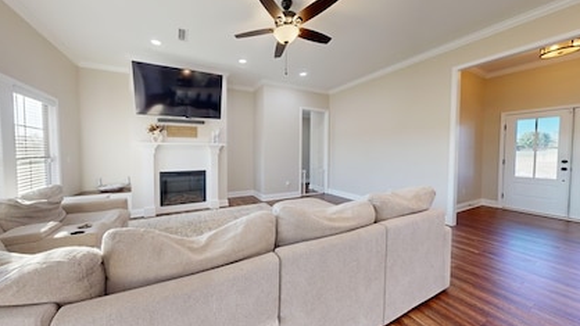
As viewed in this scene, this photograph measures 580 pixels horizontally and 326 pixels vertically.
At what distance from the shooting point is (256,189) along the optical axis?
550 cm

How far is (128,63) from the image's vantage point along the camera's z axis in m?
3.67

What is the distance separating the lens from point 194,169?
4296 millimetres

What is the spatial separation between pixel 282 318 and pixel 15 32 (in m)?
3.56

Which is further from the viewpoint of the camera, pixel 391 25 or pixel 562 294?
pixel 391 25

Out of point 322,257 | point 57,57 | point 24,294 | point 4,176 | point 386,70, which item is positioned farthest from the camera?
point 386,70

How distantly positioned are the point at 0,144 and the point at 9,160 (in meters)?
0.17

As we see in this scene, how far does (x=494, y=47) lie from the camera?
3.41 meters

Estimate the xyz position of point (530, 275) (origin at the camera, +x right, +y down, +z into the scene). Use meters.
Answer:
(2.15, 1.03, 2.65)

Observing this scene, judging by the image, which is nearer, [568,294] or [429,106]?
[568,294]

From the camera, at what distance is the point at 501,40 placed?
335 cm

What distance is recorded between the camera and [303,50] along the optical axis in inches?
144

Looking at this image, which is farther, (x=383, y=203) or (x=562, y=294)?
(x=562, y=294)

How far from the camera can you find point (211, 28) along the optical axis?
9.33 ft

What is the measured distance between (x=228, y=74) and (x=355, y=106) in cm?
275

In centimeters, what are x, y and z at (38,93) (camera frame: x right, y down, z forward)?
(-299, -82, 242)

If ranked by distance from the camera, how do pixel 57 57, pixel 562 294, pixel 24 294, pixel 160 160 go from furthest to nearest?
pixel 160 160, pixel 57 57, pixel 562 294, pixel 24 294

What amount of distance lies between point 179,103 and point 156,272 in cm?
357

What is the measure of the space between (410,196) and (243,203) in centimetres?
337

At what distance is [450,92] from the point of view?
392cm

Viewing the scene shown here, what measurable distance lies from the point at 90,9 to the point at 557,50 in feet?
18.7

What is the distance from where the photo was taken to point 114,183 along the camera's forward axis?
12.4 feet

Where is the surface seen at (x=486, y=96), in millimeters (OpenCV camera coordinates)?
(3678, -1324, 5340)
